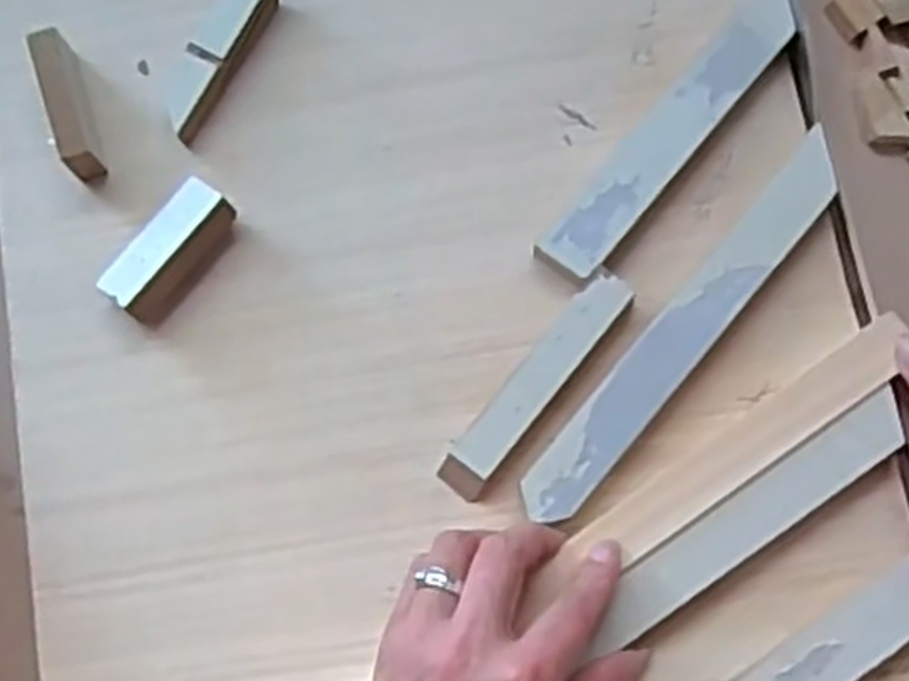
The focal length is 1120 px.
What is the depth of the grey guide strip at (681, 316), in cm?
54.5
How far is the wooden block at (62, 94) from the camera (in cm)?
58.5
